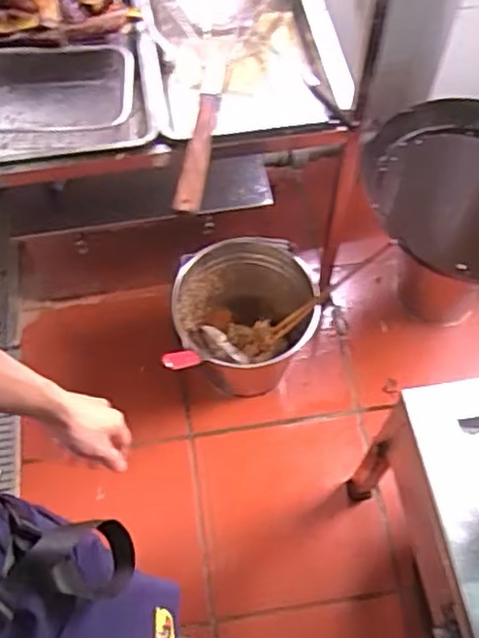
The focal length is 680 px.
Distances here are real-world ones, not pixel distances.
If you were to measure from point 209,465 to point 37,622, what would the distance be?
105.8 cm

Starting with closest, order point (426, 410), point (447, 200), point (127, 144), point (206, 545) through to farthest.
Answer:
point (426, 410) < point (127, 144) < point (206, 545) < point (447, 200)

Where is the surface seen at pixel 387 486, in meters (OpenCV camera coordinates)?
(0.329, 0.371, 1.511)

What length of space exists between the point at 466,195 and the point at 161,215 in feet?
2.440

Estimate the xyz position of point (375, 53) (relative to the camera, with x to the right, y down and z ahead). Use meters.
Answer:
(0.339, -0.661, 1.673)

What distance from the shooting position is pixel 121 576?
2.066ft

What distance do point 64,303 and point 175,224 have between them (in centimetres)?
39.8

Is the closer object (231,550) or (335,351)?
(231,550)

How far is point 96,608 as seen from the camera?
64.9cm

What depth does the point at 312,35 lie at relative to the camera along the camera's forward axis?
143.6 centimetres

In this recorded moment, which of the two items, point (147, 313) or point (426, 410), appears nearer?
point (426, 410)

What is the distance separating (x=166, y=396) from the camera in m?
1.635

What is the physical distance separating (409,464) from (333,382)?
20.32 inches

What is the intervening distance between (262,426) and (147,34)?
2.923 ft

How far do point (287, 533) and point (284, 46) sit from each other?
3.507 feet

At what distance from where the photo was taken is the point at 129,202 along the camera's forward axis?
1575 millimetres

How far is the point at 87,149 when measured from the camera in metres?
1.175

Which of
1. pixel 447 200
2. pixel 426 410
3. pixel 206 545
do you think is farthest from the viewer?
pixel 447 200

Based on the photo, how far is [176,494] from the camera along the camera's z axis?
1.551m

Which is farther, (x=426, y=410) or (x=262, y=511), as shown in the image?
(x=262, y=511)

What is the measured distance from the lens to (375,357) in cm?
168.6

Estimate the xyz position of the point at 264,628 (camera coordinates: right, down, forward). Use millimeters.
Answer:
(52, 649, 1431)

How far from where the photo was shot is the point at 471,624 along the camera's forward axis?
0.952m
